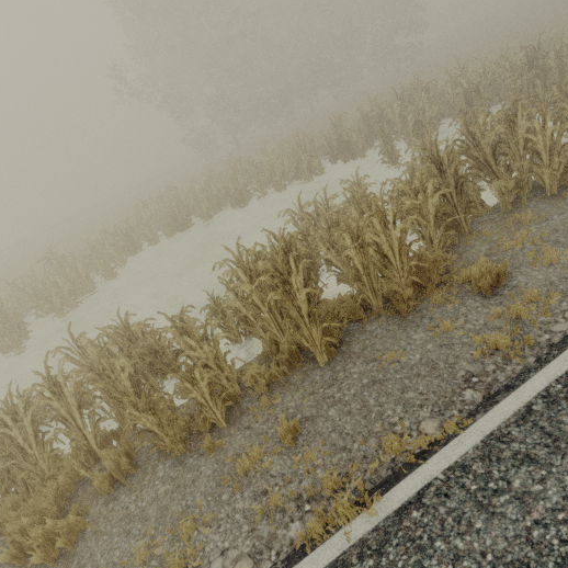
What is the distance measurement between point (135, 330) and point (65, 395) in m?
1.64

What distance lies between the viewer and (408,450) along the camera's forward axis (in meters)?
3.64

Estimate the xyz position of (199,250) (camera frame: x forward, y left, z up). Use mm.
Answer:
(15620, 3822, 1458)

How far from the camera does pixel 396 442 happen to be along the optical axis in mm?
3522

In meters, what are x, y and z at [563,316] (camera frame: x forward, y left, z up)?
(4.39, -3.40, -0.41)

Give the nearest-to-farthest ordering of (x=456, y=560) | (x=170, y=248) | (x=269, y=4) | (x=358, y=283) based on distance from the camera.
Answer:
1. (x=456, y=560)
2. (x=358, y=283)
3. (x=170, y=248)
4. (x=269, y=4)

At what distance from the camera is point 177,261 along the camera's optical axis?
50.8 feet

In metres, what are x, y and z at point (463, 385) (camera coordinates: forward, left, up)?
(4.07, -2.05, -1.18)

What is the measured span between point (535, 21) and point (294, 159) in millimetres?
27496

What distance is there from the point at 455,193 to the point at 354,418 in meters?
4.68

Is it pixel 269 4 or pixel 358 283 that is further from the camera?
pixel 269 4

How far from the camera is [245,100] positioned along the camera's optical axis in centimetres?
3232

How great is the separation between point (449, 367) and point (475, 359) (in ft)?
1.03

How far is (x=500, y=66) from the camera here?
1343 cm

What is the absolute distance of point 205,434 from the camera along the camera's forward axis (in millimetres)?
4777

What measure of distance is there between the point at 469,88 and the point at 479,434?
43.3 feet

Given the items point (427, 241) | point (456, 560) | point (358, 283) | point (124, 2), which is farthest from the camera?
point (124, 2)

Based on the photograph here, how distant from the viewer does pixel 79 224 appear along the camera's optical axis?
1333 inches

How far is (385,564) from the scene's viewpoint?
9.04 feet

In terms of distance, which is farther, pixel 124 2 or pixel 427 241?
pixel 124 2

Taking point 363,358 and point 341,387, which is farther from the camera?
point 363,358

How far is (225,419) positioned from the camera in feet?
16.5
